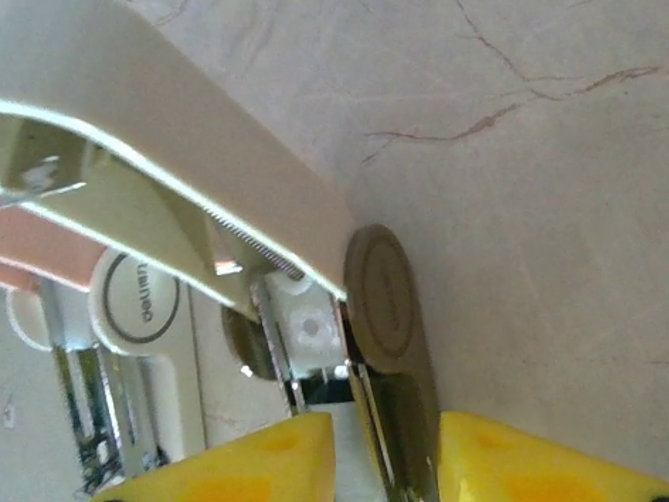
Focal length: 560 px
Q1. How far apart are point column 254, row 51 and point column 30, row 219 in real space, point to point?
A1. 0.054 metres

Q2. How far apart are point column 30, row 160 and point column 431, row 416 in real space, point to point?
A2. 0.079 metres

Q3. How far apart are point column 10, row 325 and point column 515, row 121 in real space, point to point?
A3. 0.150 metres

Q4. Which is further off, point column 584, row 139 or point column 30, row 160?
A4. point column 584, row 139

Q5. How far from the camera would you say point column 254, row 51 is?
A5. 0.118 metres

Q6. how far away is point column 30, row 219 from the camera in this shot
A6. 0.101 metres

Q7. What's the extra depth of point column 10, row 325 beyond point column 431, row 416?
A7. 0.062 metres

